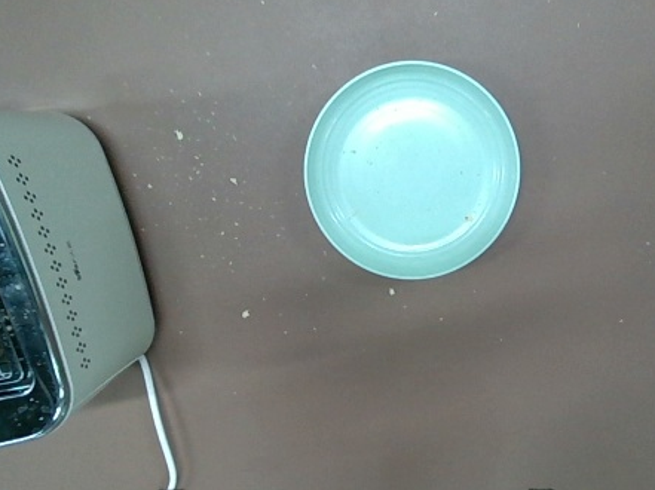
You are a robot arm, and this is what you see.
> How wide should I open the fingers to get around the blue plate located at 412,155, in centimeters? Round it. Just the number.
20
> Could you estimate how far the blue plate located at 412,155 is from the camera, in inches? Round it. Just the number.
21
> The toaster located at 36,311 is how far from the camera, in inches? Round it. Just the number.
16
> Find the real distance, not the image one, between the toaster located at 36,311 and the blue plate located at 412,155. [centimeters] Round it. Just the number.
33
